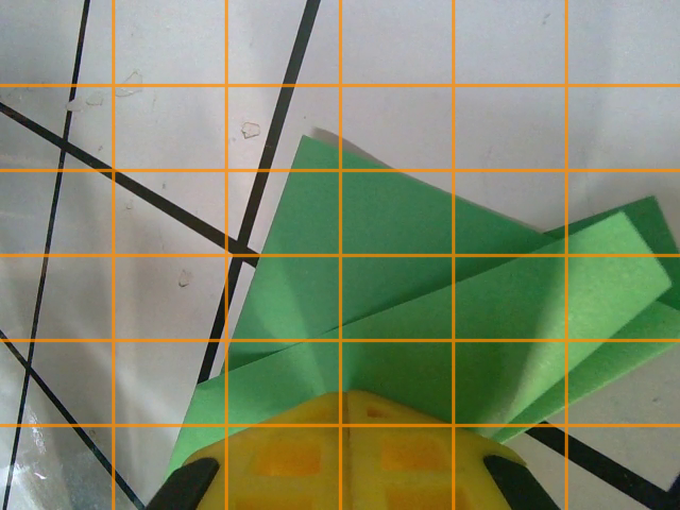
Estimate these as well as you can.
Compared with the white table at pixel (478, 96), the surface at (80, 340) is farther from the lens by 8 centimeters.
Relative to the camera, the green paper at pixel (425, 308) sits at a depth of 8 centimeters.
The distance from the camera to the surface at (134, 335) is 14 centimeters.
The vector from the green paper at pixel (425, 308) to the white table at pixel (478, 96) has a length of 4 centimeters.
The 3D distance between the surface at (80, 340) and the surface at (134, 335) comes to 4 centimeters.
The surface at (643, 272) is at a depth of 6 centimeters.
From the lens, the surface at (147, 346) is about 14 centimeters away.
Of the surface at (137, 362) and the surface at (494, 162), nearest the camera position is the surface at (494, 162).
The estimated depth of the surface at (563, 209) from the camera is 7 centimeters.
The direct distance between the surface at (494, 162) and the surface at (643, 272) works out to 3 centimeters.
